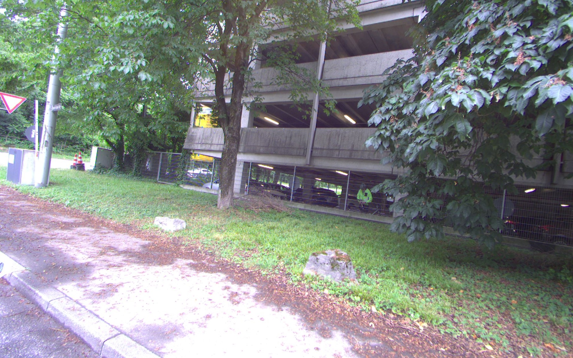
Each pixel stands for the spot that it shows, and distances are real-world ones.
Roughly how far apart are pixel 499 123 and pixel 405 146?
4.58 ft

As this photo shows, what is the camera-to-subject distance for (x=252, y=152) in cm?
1420

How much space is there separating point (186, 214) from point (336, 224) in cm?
421

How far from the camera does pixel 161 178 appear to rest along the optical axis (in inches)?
830

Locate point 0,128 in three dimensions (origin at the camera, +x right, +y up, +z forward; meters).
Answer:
(-30.53, 5.96, 31.24)

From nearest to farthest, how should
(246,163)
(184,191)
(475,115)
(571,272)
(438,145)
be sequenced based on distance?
(475,115) → (438,145) → (571,272) → (184,191) → (246,163)

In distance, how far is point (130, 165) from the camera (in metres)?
21.6

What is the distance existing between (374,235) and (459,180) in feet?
8.75

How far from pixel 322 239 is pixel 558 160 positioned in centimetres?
740

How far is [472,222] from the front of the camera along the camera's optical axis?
4.51 m

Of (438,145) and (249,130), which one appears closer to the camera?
(438,145)

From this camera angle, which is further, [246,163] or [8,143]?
[8,143]

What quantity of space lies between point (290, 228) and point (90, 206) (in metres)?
5.48

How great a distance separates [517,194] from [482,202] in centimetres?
44

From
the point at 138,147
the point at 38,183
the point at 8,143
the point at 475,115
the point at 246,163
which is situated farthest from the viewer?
the point at 8,143

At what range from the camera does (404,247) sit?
6.27 m

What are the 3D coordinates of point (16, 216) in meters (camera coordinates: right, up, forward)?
(-5.72, -0.59, 6.21)

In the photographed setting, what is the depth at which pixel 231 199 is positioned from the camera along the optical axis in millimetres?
8914

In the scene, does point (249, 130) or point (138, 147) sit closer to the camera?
point (249, 130)

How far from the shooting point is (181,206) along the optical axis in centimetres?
926

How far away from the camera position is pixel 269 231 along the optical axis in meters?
6.80

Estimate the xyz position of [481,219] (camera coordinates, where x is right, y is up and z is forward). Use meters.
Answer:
(2.79, -0.45, 4.24)

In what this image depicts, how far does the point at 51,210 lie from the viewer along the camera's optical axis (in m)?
7.29
